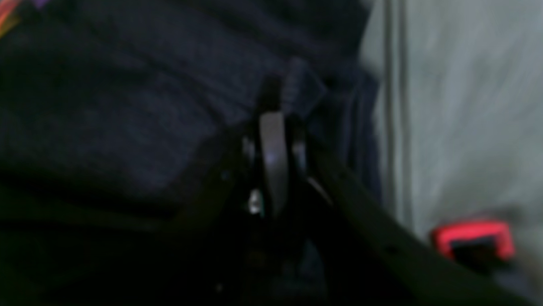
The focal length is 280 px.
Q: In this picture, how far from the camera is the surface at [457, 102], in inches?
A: Around 5.1 in
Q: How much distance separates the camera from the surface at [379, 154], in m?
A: Around 0.134 m
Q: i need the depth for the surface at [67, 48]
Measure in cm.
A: Around 13.8 cm
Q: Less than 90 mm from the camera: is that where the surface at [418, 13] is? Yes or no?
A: No
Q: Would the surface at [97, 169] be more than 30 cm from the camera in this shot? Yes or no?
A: No
